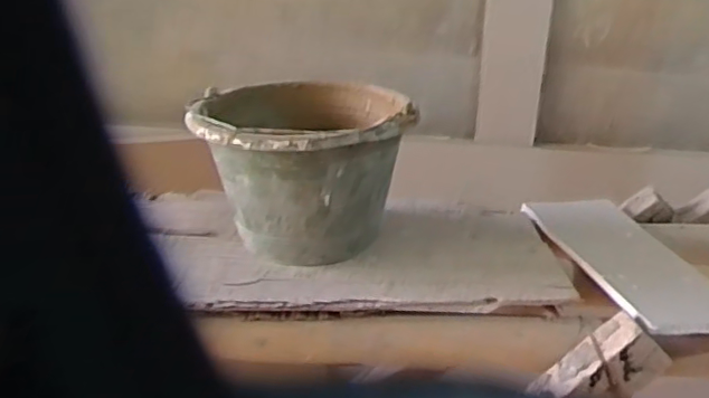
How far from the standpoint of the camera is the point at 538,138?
127.0 centimetres

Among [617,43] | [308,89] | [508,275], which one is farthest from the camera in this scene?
[617,43]

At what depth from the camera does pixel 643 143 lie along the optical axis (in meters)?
1.301

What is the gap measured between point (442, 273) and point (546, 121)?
66.1 cm

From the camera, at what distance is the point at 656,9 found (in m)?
1.200

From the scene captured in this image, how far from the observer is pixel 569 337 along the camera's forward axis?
2.125 ft

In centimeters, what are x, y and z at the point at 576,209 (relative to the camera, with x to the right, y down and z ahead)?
(29.1, 1.4, 88.1)

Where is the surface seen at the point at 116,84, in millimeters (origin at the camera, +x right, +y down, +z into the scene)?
(-422, -204, 1195)

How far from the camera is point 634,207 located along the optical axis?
878 mm

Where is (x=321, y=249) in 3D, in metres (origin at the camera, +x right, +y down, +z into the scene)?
(-0.034, 0.052, 0.693)

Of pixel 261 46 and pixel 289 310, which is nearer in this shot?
pixel 289 310

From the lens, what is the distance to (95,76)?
115.8cm

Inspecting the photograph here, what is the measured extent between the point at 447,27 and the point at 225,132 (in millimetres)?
730

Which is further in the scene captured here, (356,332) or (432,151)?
(432,151)

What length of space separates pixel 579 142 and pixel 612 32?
0.694 feet

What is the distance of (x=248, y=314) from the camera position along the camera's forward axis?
2.124ft

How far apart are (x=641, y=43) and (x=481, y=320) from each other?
80.2 cm

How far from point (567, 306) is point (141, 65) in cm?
87.4

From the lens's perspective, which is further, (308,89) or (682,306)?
(308,89)

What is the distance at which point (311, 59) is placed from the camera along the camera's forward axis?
1.286 meters

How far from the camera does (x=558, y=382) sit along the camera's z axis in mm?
617

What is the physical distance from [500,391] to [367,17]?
2.676 feet

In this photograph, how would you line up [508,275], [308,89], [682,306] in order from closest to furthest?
[682,306]
[508,275]
[308,89]
